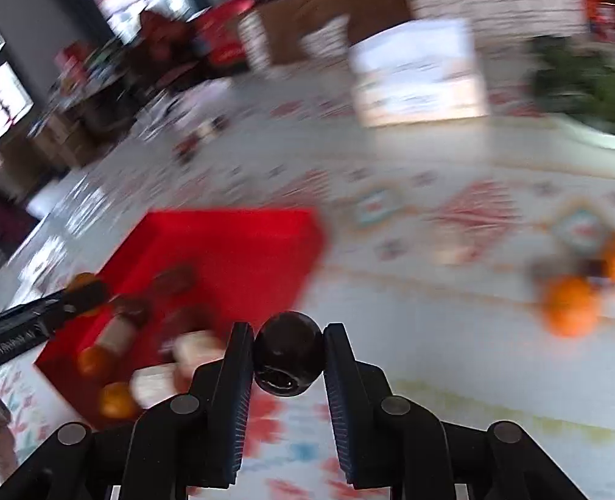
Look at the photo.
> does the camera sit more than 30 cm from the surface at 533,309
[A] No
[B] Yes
A
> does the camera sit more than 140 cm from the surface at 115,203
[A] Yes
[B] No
B
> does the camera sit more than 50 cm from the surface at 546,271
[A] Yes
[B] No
B
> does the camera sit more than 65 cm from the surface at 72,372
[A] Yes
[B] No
B
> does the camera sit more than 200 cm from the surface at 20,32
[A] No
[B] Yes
B
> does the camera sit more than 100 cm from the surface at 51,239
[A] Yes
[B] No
B
